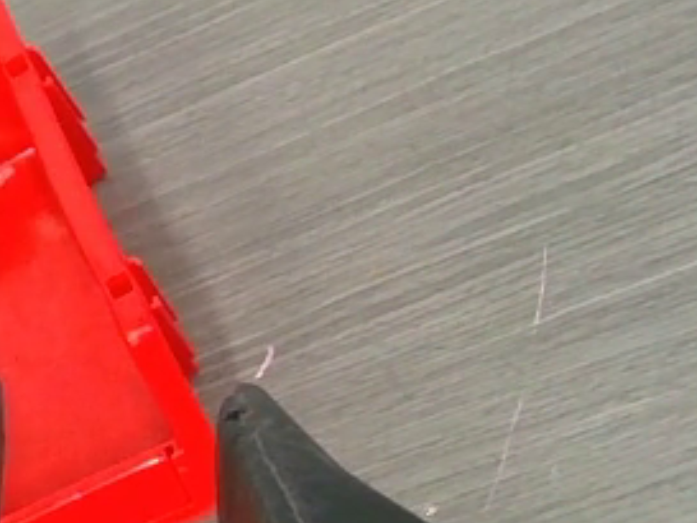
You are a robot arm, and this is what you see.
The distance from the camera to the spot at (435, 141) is 0.40 metres.
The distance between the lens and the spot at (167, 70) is 0.43 metres.
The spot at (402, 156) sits 0.40 metres from the camera.
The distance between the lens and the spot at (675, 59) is 0.40 metres.
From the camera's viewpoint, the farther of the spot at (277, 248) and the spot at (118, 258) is the spot at (277, 248).
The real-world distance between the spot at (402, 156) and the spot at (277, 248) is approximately 0.05 metres.
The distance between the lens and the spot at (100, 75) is 0.43 metres.
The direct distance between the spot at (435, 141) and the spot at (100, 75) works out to 0.14 metres.
